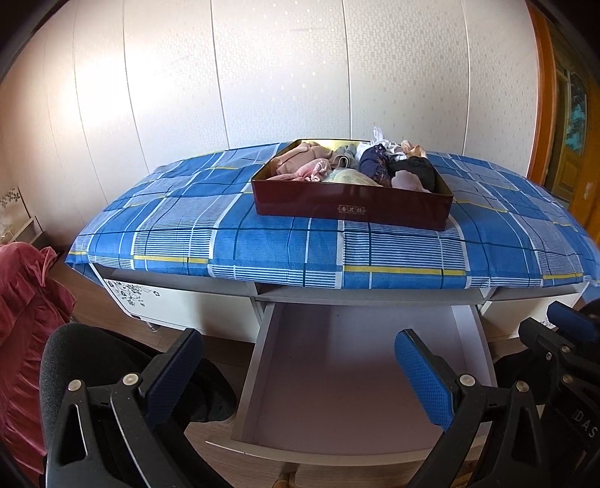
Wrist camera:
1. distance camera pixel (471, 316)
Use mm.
394 millimeters or so.
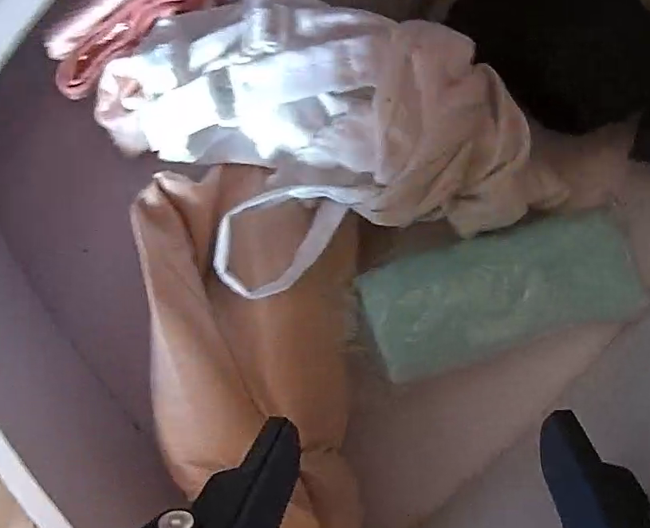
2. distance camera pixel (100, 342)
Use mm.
248 millimeters or so.
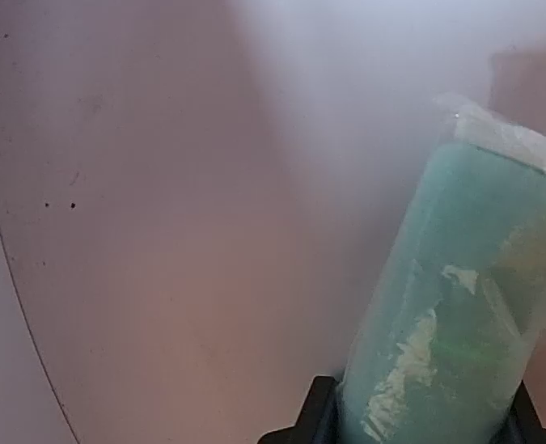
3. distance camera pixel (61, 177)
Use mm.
149 millimeters or so.
